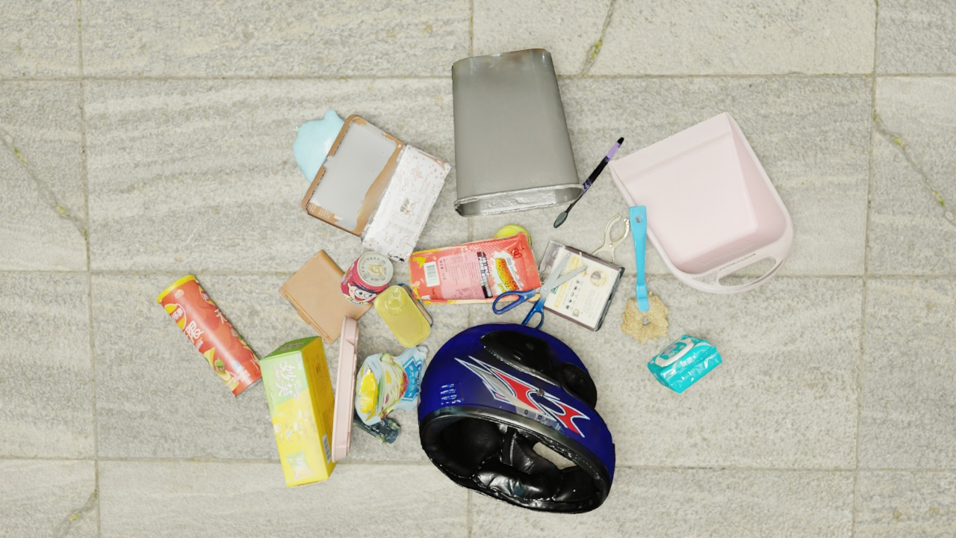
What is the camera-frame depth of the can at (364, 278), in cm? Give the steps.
Opposite edges: (346, 299), (388, 258)
Physical span across the line of sight ≈ 9.6 cm
Span in the image = √((388 - 346)² + (299 - 258)²) = 59 px
Focal length ≈ 690 px
Distance = focal length · physical span / span in the image = 690 · 9.6 / 59 = 112.3 cm
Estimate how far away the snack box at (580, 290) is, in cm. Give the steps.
Opposite edges: (538, 270), (612, 299)
Physical span across the line of sight ≈ 13.0 cm
Span in the image = √((612 - 538)² + (299 - 270)²) = 79 px
Distance = focal length · physical span / span in the image = 690 · 13.0 / 79 = 113.5 cm
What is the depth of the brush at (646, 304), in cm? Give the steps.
Opposite edges: (645, 207), (639, 342)
Physical span across the line of sight ≈ 21.8 cm
Span in the image = √((645 - 639)² + (342 - 207)²) = 135 px
Distance = focal length · physical span / span in the image = 690 · 21.8 / 135 = 111.4 cm
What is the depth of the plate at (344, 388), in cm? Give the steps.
Opposite edges: (350, 317), (340, 460)
Physical span across the line of sight ≈ 22.7 cm
Span in the image = √((350 - 340)² + (460 - 317)²) = 143 px
Distance = focal length · physical span / span in the image = 690 · 22.7 / 143 = 109.5 cm
